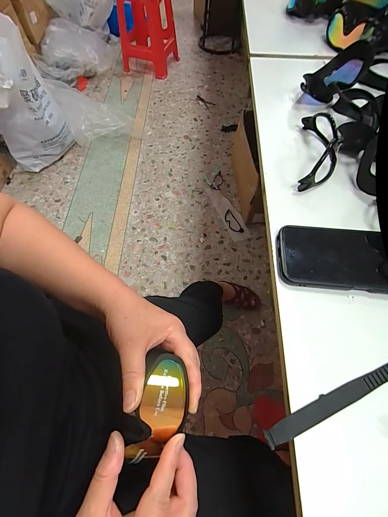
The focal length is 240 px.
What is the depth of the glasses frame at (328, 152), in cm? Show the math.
Edge pixels: (321, 112), (316, 186)
Real span: about 11.0 cm
Span in the image = sqrt((321 - 316)^2 + (186 - 112)^2) = 74 px
Depth = focal length * real span / span in the image = 240 * 11.0 / 74 = 35.7 cm
